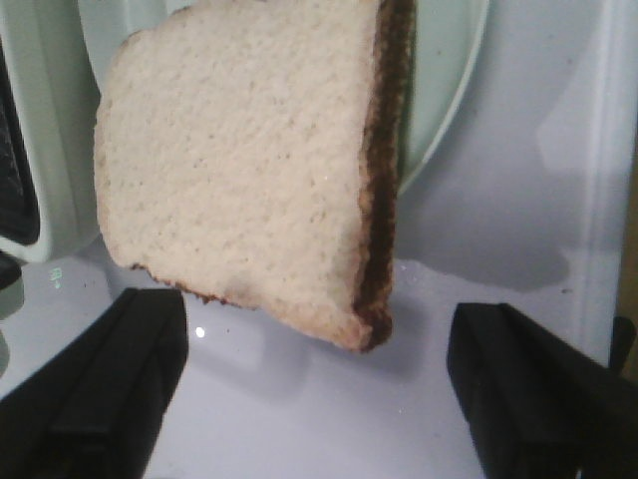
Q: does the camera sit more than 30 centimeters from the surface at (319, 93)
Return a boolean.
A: False
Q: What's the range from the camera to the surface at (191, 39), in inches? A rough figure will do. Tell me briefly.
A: Along the camera's viewing axis, the surface at (191, 39) is 7 inches out.
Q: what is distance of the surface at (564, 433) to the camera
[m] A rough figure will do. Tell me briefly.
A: The surface at (564, 433) lies at roughly 0.07 meters from the camera.
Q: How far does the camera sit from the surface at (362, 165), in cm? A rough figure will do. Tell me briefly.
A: From the viewpoint of this photo, the surface at (362, 165) is 13 centimeters away.
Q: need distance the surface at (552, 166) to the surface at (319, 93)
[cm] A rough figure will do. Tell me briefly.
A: The distance of the surface at (552, 166) from the surface at (319, 93) is about 7 centimeters.
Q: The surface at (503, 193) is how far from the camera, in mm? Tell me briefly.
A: The surface at (503, 193) sits 150 millimeters from the camera.
